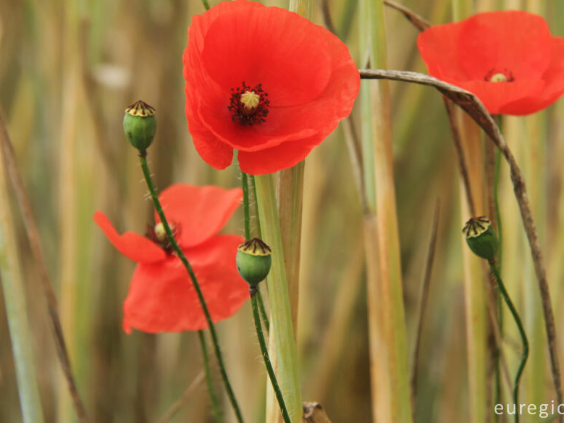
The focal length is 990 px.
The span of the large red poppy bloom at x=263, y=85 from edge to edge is 53 millimeters.
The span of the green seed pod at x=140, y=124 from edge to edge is 10 millimeters.
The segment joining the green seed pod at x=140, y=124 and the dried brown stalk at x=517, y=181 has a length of 123 millimeters.
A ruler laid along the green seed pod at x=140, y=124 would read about 15 millimeters.
